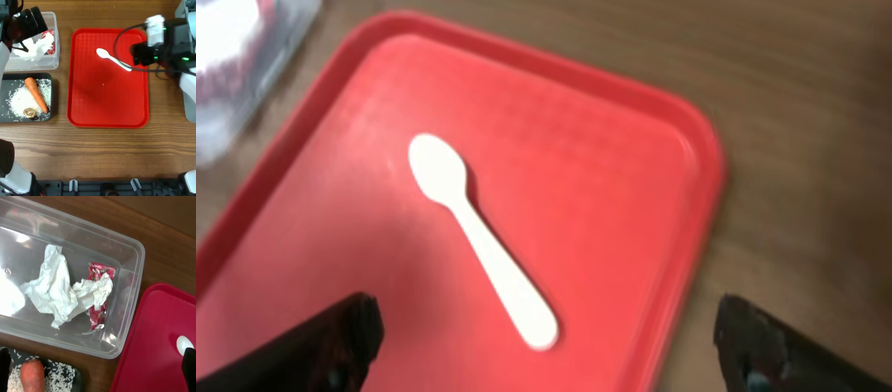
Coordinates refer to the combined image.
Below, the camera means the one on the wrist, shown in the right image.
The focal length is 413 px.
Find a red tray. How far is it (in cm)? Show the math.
Location: (639, 177)
Endpoints: (231, 202), (719, 202)
Size in pixels = 719 - 231 = 488 px
Actual size ~ 33.0 cm
Depth = focal length * actual size / size in pixels = 413 * 33.0 / 488 = 27.9 cm
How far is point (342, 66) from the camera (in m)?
0.326
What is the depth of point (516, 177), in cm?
28.4
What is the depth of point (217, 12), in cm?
32.5
